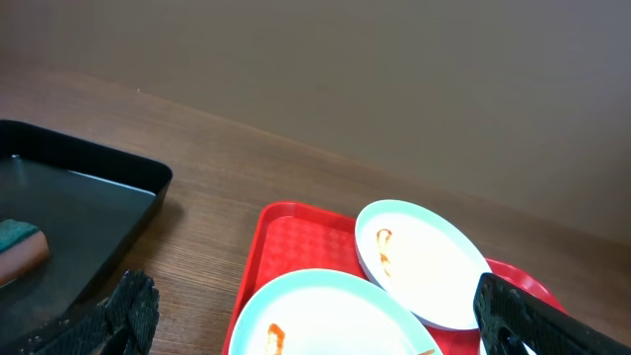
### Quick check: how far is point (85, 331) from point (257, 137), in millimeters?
514

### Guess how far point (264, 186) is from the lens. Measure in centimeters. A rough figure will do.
45

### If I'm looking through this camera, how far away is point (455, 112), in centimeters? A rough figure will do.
59

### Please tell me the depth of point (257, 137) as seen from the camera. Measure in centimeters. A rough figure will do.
57

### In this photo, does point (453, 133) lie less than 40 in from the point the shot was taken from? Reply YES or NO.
YES

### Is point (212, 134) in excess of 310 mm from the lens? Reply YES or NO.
YES

